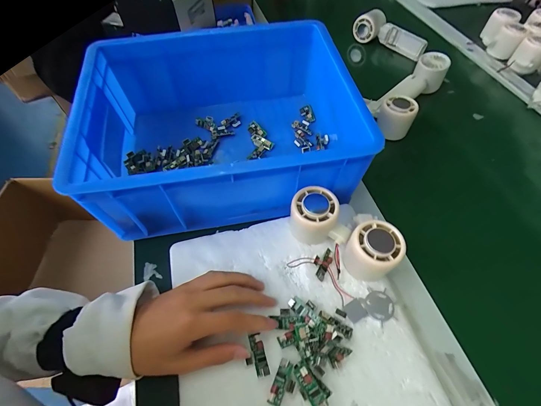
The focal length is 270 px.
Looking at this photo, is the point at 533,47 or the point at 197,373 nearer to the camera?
the point at 197,373

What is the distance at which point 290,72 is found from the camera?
45.7 centimetres

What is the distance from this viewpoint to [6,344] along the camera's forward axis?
25.7 cm

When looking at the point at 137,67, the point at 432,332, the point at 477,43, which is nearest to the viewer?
the point at 432,332

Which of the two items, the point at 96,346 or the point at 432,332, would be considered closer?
the point at 96,346

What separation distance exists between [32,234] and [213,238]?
3.793ft

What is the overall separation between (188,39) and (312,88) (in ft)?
0.677

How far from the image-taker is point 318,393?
9.86 inches

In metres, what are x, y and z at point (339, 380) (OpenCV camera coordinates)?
(0.068, 0.175, 0.267)

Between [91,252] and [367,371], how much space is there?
1.210 meters

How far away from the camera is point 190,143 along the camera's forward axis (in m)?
0.424

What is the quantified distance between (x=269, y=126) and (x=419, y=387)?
39.5cm

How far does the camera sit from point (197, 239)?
1.171 ft

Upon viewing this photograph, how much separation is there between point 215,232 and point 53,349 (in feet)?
0.648

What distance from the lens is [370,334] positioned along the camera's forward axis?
11.50 inches

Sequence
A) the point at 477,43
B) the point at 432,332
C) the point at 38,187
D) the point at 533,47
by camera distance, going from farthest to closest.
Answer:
the point at 38,187, the point at 477,43, the point at 533,47, the point at 432,332

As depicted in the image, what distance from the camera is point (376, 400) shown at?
261 millimetres

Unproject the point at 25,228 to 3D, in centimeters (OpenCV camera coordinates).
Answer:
(-97.9, 10.4, 108.8)

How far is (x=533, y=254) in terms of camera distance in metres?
0.627

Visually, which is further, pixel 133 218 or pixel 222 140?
pixel 222 140

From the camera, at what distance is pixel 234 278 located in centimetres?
29.7

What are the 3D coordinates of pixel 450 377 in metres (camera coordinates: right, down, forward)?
(0.185, 0.180, 0.280)

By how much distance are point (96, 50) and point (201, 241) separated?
0.913 feet
